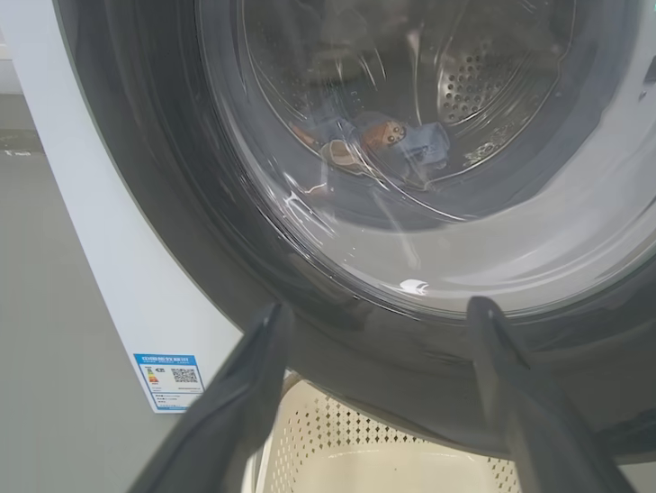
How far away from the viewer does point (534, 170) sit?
Along the camera's viewing axis, point (534, 170) is 0.369 m out.

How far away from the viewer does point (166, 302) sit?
Along the camera's viewing axis, point (166, 302) is 0.446 m out.

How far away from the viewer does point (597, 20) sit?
Along the camera's viewing axis, point (597, 20) is 0.295 m out.

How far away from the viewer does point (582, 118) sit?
Along the camera's viewing axis, point (582, 118) is 0.337 m out.

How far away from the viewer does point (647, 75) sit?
Along the camera's viewing axis, point (647, 75) is 0.310 m out.

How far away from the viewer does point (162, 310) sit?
Along the camera's viewing axis, point (162, 310) is 0.453 m out.

